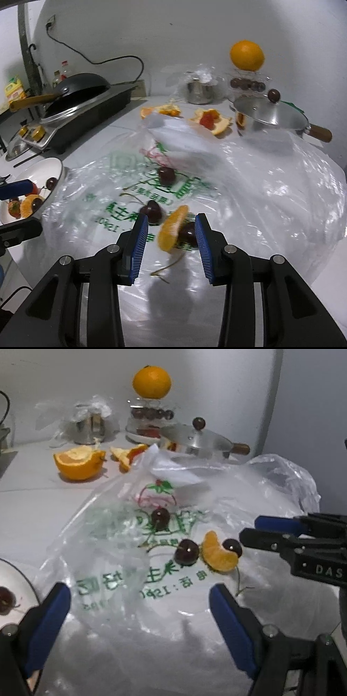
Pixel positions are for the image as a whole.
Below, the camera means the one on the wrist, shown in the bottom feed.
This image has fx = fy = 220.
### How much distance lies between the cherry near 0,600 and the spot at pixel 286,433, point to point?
72.2 cm

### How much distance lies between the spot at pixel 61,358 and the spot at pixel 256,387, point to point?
72.8 cm

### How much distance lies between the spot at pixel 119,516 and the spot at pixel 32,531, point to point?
12.4 cm

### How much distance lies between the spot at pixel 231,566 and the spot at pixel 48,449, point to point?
50.7 cm

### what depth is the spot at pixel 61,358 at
39.7 cm

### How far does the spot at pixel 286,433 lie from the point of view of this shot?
54.0 cm

